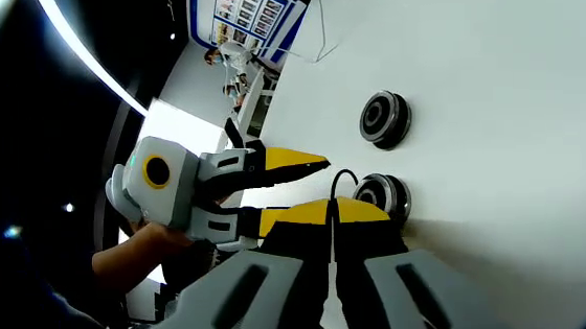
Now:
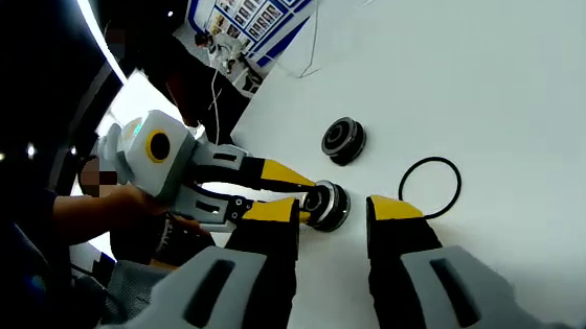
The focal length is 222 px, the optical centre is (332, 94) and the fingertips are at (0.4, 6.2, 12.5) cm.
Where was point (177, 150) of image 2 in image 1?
[179, 171]
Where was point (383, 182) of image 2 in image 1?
[442, 163]
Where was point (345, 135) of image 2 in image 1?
[387, 113]
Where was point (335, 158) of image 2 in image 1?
[380, 143]
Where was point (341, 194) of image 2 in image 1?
[398, 188]
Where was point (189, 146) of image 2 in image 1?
[193, 163]
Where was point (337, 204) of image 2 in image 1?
[396, 201]
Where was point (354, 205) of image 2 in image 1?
[414, 196]
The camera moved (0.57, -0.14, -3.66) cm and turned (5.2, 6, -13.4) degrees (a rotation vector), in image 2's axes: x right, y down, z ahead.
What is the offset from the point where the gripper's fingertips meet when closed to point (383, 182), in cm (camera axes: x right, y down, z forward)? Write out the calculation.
In image 1: (442, 163)
Lens distortion: too large to triangulate
Estimated depth ≈ 15.4 cm
Right of the camera ≈ 3.8 cm
Down from the camera ≈ 6.6 cm
Offset = (right, down, depth) - fingertips = (3.8, 6.6, 15.4) - (0.4, 6.2, 12.5) = (3.4, 0.4, 2.9) cm
Is that point where the fingertips would close? no
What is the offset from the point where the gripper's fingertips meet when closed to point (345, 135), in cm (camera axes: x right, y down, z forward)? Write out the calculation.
In image 1: (387, 113)
Lens distortion: too large to triangulate
Estimated depth ≈ 19.4 cm
Right of the camera = (x - centre x) × depth / focal length = (345 - 332) × 19.4 / 222 = 1.1 cm
Down from the camera = (y - centre y) × depth / focal length = (135 - 94) × 19.4 / 222 = 3.6 cm
Offset = (right, down, depth) - fingertips = (1.1, 3.6, 19.4) - (0.4, 6.2, 12.5) = (0.7, -2.6, 6.9) cm
Is that point where the fingertips would close? no
